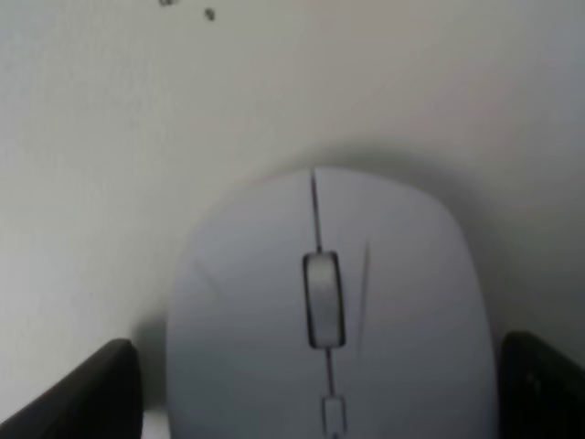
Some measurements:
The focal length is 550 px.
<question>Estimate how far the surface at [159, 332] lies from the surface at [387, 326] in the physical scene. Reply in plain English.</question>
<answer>Between the surface at [387, 326] and the surface at [159, 332], the distance is 5.3 cm.</answer>
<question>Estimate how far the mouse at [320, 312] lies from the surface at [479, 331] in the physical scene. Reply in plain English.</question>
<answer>Between the surface at [479, 331] and the mouse at [320, 312], the distance is 2.8 cm.</answer>
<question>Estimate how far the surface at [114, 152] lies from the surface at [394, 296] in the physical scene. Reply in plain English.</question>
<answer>Between the surface at [394, 296] and the surface at [114, 152], the distance is 6.4 cm.</answer>
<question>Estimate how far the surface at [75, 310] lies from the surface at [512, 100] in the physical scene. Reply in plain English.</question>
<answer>Between the surface at [512, 100] and the surface at [75, 310], the distance is 10.2 cm.</answer>
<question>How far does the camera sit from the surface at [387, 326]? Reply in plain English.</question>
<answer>From the viewpoint of this photo, the surface at [387, 326] is 9.6 cm away.</answer>
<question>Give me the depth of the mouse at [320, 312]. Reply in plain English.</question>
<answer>The mouse at [320, 312] has a depth from the camera of 9.6 cm.</answer>
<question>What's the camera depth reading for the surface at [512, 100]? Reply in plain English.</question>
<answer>The camera is separated from the surface at [512, 100] by 11.4 cm.</answer>
